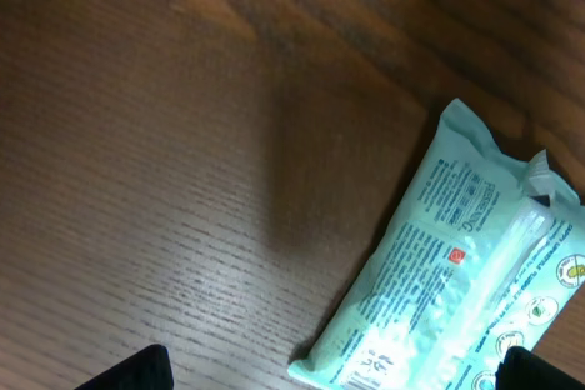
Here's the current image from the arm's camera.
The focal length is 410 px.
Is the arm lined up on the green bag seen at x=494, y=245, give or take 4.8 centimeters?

No.

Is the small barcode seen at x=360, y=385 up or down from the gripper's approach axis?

It's down in the gripper's frame.

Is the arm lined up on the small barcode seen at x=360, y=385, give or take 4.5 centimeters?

No.

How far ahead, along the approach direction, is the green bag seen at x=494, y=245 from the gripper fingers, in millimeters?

Estimated 59 millimeters.

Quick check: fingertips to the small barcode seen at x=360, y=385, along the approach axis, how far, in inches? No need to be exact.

I'd say 2 inches.

